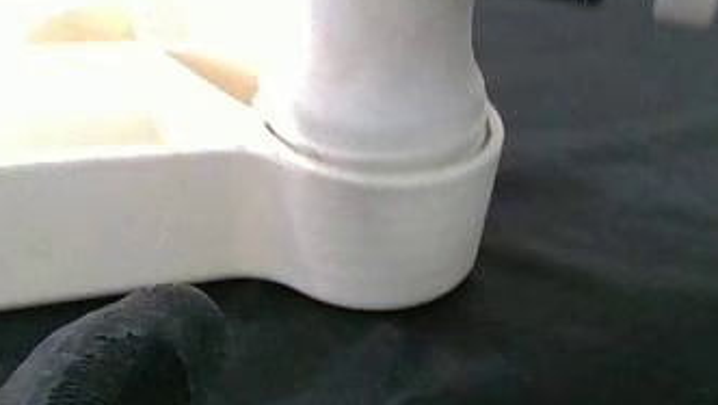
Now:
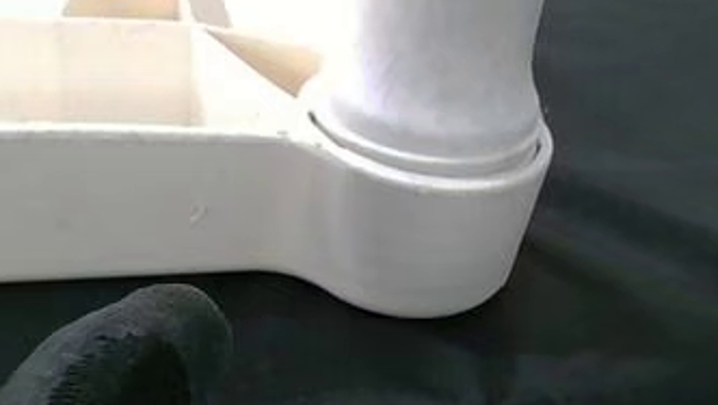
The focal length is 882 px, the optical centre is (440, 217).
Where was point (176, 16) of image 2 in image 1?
[132, 36]
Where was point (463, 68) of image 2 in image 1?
[405, 66]
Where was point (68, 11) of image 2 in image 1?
[30, 45]
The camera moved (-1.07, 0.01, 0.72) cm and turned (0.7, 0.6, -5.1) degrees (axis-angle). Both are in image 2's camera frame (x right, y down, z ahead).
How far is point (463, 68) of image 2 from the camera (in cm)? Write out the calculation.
Match in image 1: (405, 66)
Lens distortion: small
Without the rotation = (405, 66) rotated by (-0.7, -0.6, 5.1) degrees = (409, 74)
Parallax in x = 409 - 463 = -54 px
Pixels from centre = 409 - 440 = -31 px
Depth = (focal length * move right - pixels from centre * move ahead) / parallax = (882 * (-1.07) - (-31) * 0.72) / (-54) = (-943.74 - (-22.32)) / (-54) = -921.42 / (-54) = 17.1 cm
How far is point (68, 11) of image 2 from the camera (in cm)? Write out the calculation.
Match in image 1: (30, 45)
Lens distortion: small
Without the rotation = (30, 45) rotated by (-0.7, -0.6, 5.1) degrees = (36, 19)
Parallax in x = 36 - 68 = -32 px
Pixels from centre = 36 - 440 = -404 px
Depth = (focal length * move right - pixels from centre * move ahead) / parallax = (882 * (-1.07) - (-404) * 0.72) / (-32) = (-943.74 - (-290.88)) / (-32) = -652.86 / (-32) = 20.4 cm
